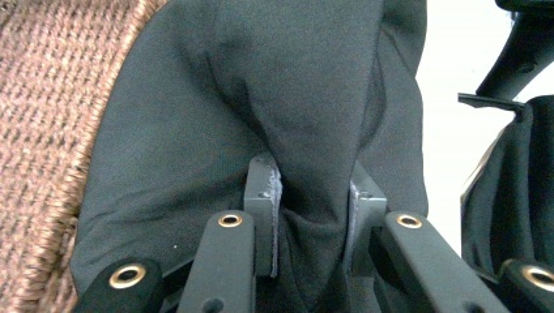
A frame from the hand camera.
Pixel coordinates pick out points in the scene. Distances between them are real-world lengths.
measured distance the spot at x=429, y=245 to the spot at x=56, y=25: 41.5 cm
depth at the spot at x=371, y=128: 13.2 cm
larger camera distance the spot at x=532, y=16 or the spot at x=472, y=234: The spot at x=532, y=16
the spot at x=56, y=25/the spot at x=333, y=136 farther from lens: The spot at x=56, y=25
